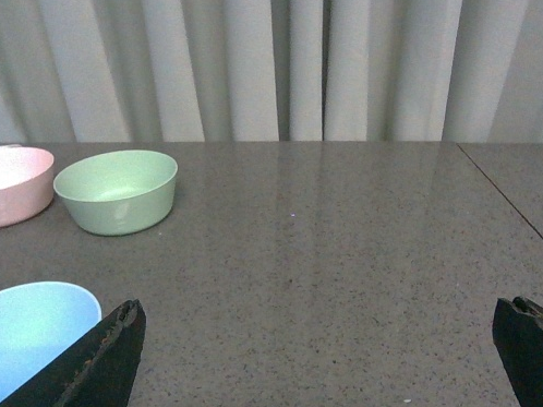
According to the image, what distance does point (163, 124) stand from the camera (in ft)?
2.051

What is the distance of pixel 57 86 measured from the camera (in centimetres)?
61.1

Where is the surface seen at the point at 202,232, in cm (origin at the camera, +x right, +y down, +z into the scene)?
(-6.6, 2.8, 41.2)

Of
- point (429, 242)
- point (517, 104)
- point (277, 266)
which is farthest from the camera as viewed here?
point (517, 104)

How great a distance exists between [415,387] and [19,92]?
63.4 cm

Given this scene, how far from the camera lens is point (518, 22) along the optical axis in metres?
0.552

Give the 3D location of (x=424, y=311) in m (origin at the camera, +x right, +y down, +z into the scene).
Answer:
(0.112, 0.079, 0.315)

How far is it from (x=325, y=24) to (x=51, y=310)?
18.98 inches

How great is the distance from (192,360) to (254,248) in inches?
5.16

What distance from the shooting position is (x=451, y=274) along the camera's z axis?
1.158 feet

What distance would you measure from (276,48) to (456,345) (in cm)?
43.9

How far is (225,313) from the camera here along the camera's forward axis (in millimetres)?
315

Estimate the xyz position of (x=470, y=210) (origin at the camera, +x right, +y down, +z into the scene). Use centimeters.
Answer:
(20.7, 0.7, 44.9)

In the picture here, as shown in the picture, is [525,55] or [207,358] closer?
[207,358]

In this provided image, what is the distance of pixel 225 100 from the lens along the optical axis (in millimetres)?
623

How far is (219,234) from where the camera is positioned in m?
0.410

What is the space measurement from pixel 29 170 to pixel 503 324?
0.500 m

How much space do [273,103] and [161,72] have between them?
0.507 feet

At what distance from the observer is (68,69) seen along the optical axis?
1.898 feet

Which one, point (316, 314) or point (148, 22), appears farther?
point (148, 22)

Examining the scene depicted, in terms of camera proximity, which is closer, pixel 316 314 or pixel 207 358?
pixel 207 358

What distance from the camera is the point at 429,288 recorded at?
0.338 meters

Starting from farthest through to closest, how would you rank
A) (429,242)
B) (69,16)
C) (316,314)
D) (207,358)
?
(69,16) → (429,242) → (316,314) → (207,358)
